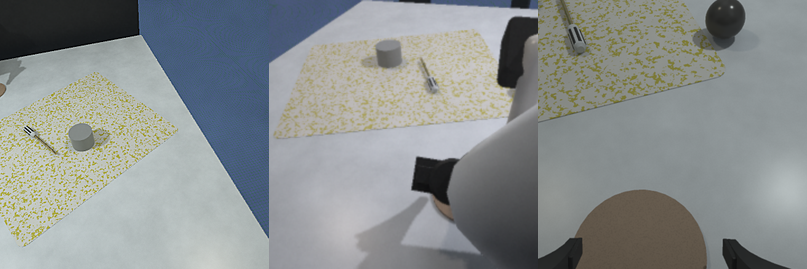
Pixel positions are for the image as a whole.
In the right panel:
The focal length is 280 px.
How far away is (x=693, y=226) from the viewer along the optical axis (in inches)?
7.36

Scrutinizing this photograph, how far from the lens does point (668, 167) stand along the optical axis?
0.217 metres

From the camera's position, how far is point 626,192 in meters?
0.201

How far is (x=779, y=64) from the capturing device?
0.280 metres

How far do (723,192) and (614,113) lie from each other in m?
0.116

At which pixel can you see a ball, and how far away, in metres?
(725, 17), 0.273 metres

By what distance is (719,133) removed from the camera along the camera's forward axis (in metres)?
0.234

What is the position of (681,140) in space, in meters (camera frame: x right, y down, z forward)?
(0.007, 0.005, 0.231)

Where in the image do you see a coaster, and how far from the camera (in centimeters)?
(641, 240), 18.2 centimeters

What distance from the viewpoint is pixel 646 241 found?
0.181 meters

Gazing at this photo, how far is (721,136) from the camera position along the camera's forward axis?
0.233 metres

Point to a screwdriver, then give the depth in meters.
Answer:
(573, 30), 0.300 meters

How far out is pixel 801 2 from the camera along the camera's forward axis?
0.341 metres

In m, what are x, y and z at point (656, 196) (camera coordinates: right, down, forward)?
(-0.011, 0.044, 0.199)
